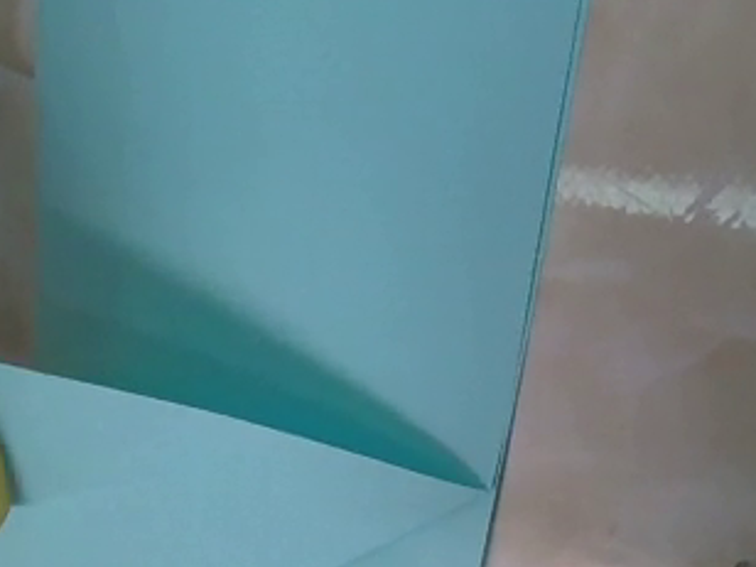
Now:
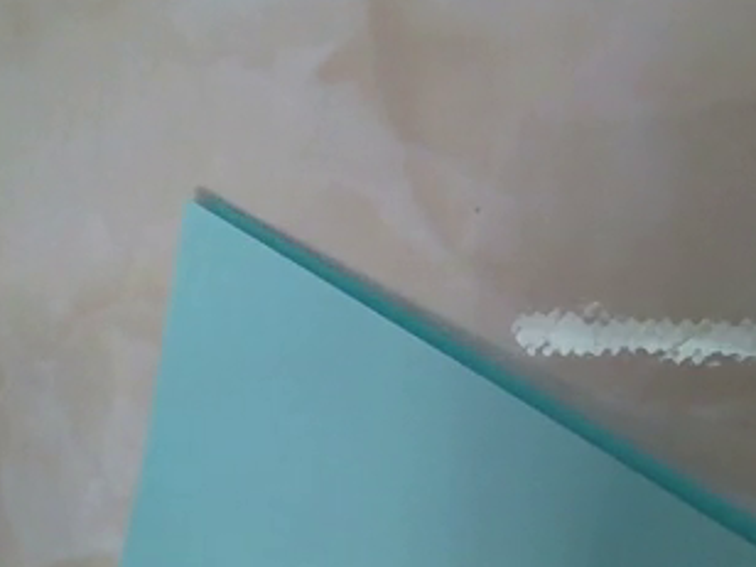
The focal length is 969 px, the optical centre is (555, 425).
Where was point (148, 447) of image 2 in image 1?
out of view
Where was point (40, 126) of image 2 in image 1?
out of view
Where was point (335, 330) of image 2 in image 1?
out of view
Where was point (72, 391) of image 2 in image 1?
out of view
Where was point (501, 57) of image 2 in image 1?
out of view
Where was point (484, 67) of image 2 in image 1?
out of view
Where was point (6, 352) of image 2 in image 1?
out of view
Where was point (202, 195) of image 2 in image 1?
out of view
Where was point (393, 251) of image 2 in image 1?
out of view
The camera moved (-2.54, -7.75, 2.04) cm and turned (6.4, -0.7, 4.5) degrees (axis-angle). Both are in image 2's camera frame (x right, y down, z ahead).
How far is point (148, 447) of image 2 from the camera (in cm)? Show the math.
In image 1: out of view, so can't triangulate
Depth ≈ 12.8 cm
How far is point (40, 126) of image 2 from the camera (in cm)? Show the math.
In image 1: out of view, so can't triangulate
Depth ≈ 13.0 cm
